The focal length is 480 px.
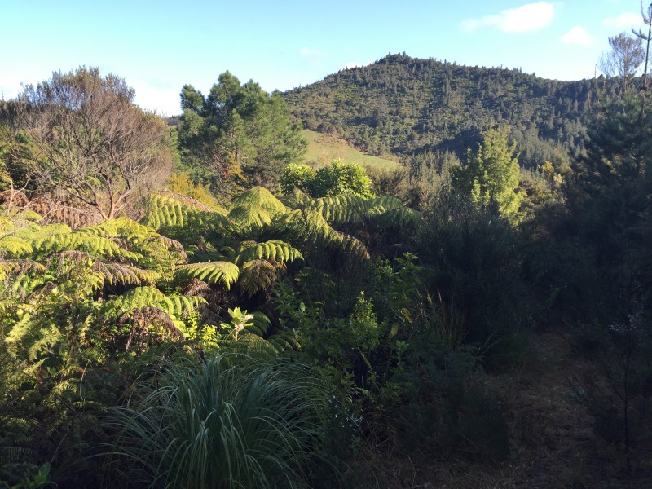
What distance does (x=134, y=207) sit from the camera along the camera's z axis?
11.8m

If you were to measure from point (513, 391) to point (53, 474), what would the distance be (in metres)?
3.23

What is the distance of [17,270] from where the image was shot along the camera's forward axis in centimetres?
372

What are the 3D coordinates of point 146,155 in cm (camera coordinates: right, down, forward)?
(-586, -291, 1566)

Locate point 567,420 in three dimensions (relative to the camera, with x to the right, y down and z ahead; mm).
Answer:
(1728, 1256, 3434)

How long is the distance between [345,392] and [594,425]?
159 cm

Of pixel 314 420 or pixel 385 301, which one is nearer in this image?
pixel 314 420

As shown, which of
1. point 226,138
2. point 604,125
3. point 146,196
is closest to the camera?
point 146,196

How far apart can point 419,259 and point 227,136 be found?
30.3m

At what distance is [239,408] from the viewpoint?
243cm

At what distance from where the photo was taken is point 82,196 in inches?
502

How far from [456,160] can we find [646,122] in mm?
36436

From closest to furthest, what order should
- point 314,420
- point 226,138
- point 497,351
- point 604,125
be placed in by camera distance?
point 314,420
point 497,351
point 604,125
point 226,138

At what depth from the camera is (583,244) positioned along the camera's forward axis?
292 inches

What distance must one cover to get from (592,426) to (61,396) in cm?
314

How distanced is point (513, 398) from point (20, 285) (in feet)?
12.7

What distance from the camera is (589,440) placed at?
310cm

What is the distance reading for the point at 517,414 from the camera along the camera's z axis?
137 inches

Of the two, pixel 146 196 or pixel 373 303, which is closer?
pixel 373 303

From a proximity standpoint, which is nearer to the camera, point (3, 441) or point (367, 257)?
point (3, 441)

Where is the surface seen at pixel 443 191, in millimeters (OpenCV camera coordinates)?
(2064, -921, 8414)

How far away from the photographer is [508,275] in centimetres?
518

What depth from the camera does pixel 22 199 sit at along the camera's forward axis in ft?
36.4
